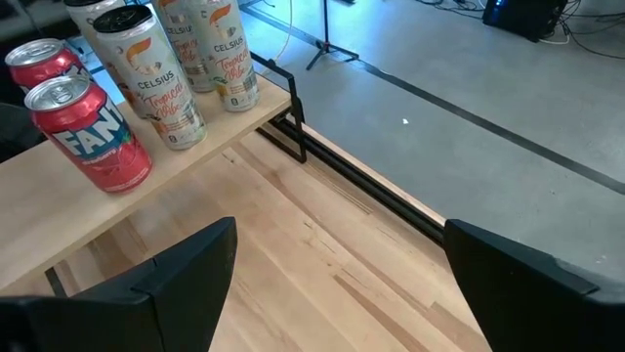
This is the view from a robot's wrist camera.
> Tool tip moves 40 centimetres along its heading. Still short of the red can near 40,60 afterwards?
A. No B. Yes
A
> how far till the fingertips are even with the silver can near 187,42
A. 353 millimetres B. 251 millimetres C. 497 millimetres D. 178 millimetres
A
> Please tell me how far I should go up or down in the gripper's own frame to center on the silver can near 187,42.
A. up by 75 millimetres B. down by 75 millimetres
A
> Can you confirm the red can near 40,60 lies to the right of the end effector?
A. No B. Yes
A
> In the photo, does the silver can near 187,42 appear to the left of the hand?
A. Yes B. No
A
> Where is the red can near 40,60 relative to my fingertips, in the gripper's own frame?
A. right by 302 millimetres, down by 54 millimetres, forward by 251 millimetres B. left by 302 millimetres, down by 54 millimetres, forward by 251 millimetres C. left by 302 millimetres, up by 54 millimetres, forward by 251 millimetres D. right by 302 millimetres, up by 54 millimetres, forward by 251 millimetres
C
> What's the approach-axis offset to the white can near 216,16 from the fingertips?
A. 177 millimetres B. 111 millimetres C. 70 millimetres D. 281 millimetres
D
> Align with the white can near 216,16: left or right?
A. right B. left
B
